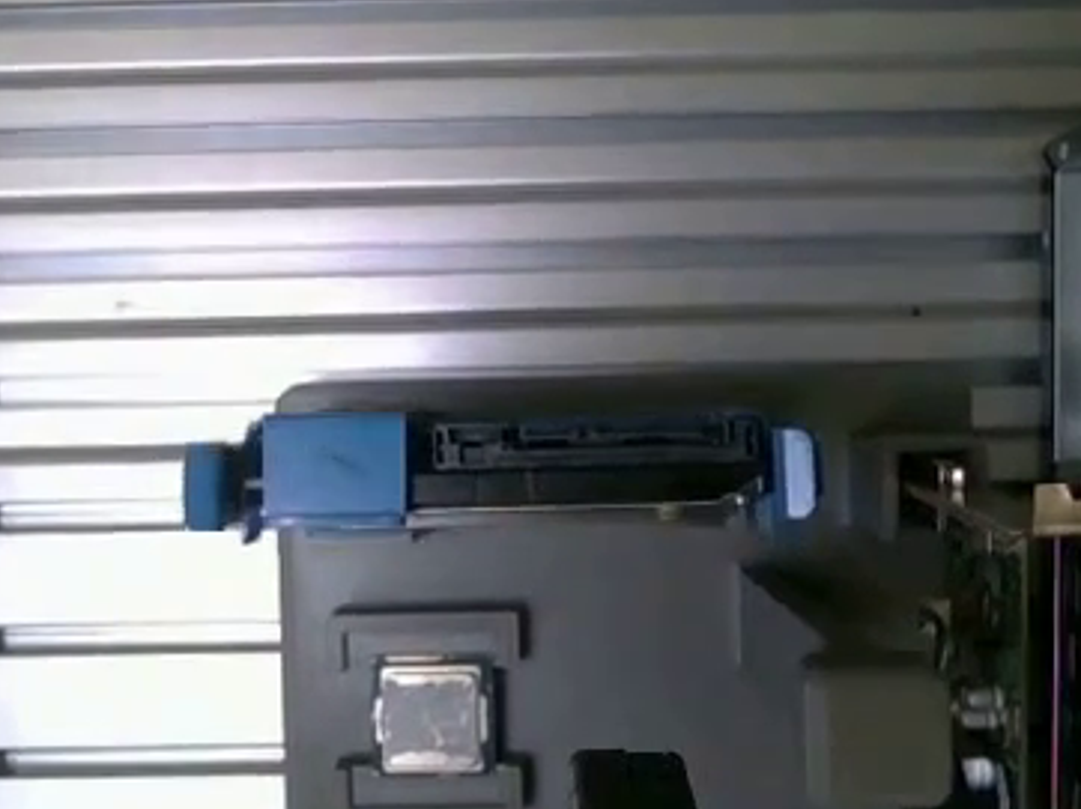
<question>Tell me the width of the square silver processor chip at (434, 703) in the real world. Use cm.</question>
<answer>3 centimeters</answer>
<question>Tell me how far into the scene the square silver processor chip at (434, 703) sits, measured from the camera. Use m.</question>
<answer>0.35 meters</answer>
